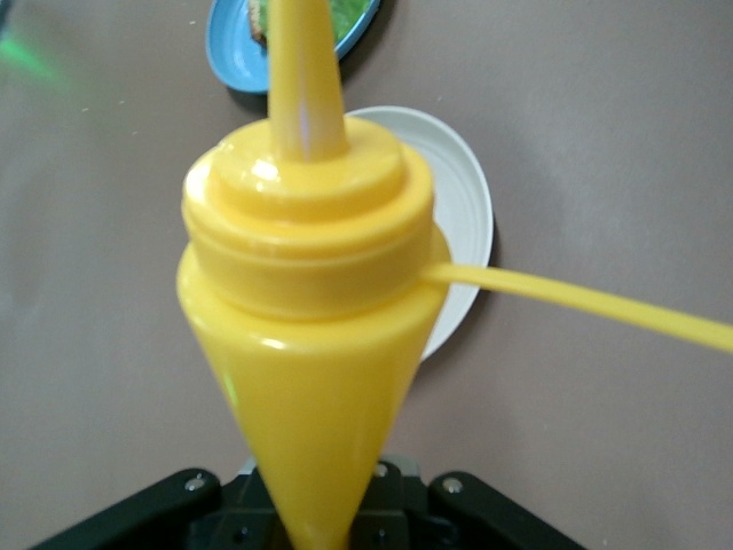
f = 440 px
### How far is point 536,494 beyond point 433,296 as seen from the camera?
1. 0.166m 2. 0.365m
1. 0.166m

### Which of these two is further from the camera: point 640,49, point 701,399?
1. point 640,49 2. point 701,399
1. point 640,49

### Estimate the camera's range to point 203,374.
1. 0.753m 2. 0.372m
2. 0.372m

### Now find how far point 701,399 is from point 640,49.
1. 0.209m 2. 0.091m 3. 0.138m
1. 0.209m

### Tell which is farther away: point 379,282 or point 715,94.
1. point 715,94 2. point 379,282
1. point 715,94

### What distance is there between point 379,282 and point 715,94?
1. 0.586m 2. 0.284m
2. 0.284m

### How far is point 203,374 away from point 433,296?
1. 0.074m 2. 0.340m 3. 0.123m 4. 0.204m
2. 0.340m

